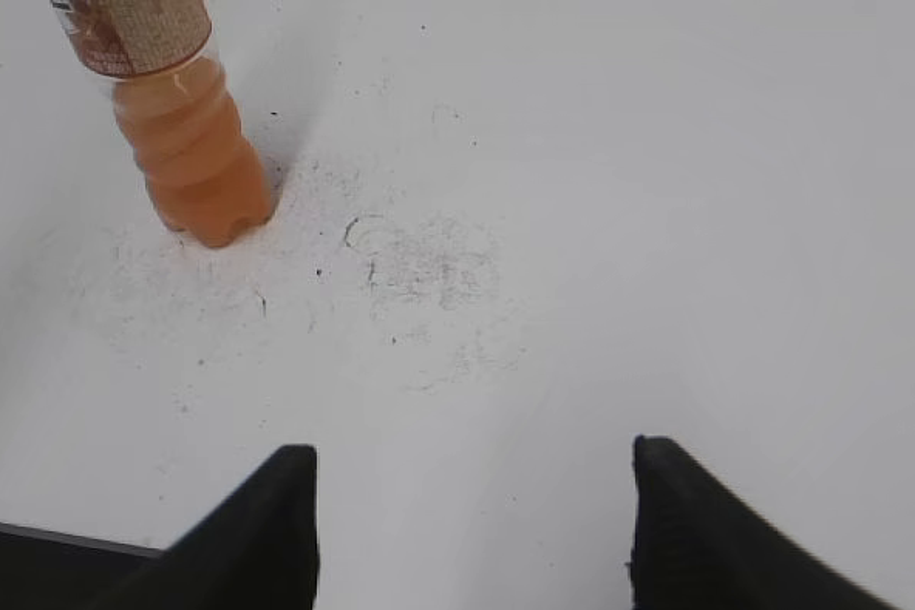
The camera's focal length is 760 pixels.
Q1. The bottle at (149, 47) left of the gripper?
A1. Yep

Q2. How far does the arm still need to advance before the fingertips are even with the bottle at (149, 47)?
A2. Roughly 8.9 inches ahead of the tips.

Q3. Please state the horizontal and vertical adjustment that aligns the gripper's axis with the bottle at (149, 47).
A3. Move 4.9 inches left and 2.1 inches up.

